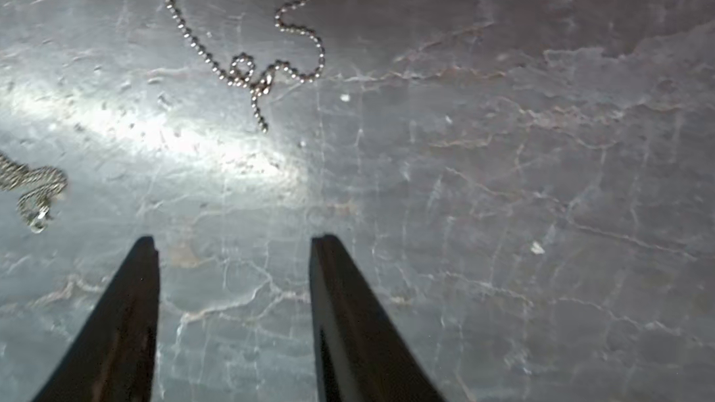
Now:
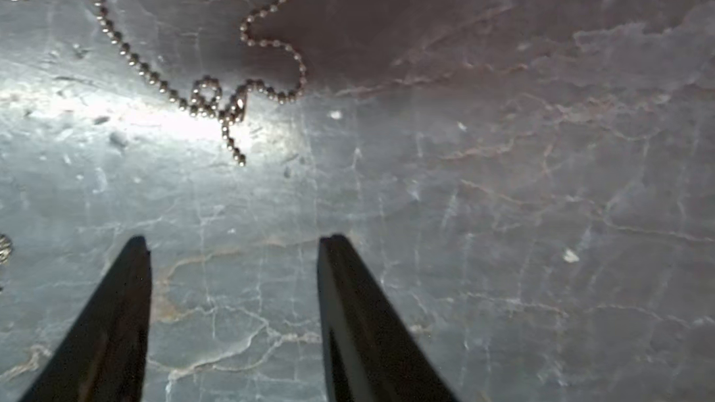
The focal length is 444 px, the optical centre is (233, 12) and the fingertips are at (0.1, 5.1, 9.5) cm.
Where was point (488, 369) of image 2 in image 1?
[460, 348]
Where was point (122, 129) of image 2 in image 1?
[170, 90]
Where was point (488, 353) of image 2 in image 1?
[461, 333]
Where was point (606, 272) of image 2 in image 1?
[567, 267]
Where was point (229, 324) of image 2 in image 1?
[239, 275]
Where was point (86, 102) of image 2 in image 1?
[145, 64]
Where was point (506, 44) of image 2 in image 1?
[488, 53]
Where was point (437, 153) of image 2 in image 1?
[427, 141]
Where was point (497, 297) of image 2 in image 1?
[472, 279]
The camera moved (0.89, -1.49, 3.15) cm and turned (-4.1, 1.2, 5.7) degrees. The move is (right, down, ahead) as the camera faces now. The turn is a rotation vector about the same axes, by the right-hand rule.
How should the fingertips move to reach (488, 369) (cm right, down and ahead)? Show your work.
Same point in image 1: (460, 348)
Lens distortion: small
With the camera's turn undone = (460, 348) rotated by (4.1, -1.2, -5.7) degrees = (467, 276)
Shift in y = 276 - 369 = -93 px
Pixels from centre = 276 - 12 = 264 px
Depth = (focal length * move down - pixels from centre * move ahead) / shift = (444 * (-1.49) - 264 * 3.15) / (-93) = (-661.56 - 831.6) / (-93) = -1493.16 / (-93) = 16.1 cm
Right of the camera ≈ 9.3 cm
Down from the camera ≈ 12.2 cm
Offset = (right, down, depth) - fingertips = (9.3, 12.2, 16.1) - (0.1, 5.1, 9.5) = (9.2, 7.1, 6.6) cm
Between the fingers? no
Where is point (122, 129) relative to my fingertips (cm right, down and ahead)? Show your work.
Same point in image 1: (170, 90)
Lens distortion: small
With the camera's turn undone = (170, 90) rotated by (4.1, -1.2, -5.7) degrees = (168, 64)
Shift in y = 64 - 129 = -65 px
Pixels from centre = 64 - 12 = 52 px
Depth = (focal length * move down - pixels from centre * move ahead) / shift = (444 * (-1.49) - 52 * 3.15) / (-65) = (-661.56 - 163.8) / (-65) = -825.36 / (-65) = 12.7 cm
Right of the camera ≈ -3.2 cm
Down from the camera ≈ 3.1 cm
Offset = (right, down, depth) - fingertips = (-3.2, 3.1, 12.7) - (0.1, 5.1, 9.5) = (-3.3, -2.0, 3.2) cm
Between the fingers? no
